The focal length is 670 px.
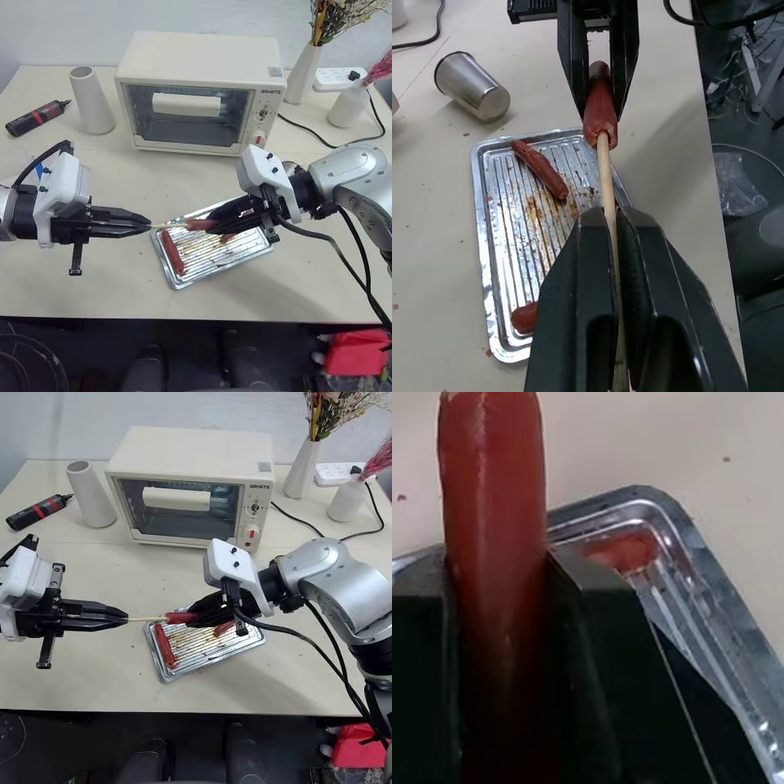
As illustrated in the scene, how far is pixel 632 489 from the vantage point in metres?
0.25

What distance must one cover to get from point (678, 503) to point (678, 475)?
0.02 metres

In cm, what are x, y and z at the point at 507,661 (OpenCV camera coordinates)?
(-1.0, 0.9, 8.4)

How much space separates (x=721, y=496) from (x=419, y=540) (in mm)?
116

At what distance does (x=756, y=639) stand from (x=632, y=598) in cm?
16.0

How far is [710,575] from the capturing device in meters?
0.24

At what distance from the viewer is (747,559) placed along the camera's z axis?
0.840ft

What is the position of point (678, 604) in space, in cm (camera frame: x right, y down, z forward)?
(2.9, 0.5, 23.8)

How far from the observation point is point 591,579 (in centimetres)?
8.3

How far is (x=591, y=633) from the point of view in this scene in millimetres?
72

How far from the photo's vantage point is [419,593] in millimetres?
77

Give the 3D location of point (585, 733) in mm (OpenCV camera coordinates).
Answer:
(0, 14, 69)

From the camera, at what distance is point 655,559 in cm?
24.3

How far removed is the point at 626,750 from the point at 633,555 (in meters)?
0.17

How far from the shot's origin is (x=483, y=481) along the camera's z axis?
0.08m

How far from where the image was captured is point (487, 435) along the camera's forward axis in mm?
84
